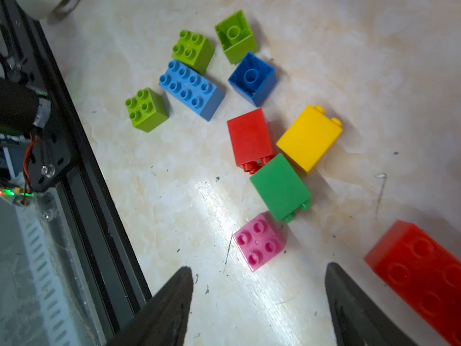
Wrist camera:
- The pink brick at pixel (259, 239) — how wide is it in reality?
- About 3.3 cm
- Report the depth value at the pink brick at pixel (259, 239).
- About 15.6 cm
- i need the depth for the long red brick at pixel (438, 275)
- About 9.2 cm
